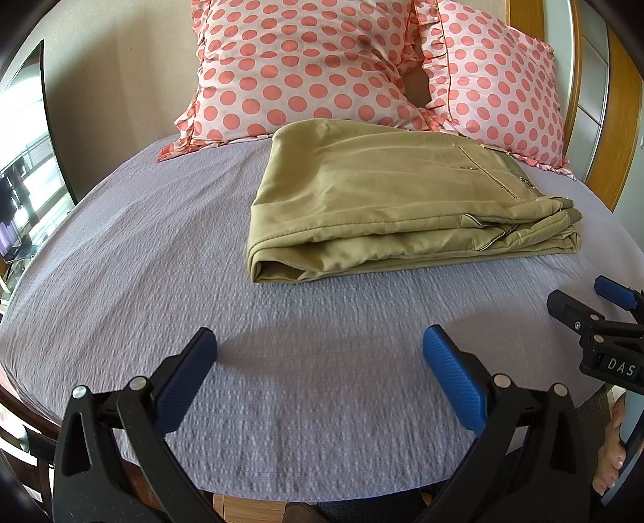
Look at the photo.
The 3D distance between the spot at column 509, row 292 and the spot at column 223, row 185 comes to twenty-seven centimetres.
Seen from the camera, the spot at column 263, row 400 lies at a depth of nine centimetres.
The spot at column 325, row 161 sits twenty-two centimetres from the camera.
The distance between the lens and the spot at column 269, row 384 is ten centimetres.
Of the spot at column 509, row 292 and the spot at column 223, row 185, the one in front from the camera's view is the spot at column 509, row 292.
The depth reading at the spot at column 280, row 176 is nineteen centimetres.
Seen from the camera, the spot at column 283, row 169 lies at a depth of twenty centimetres.
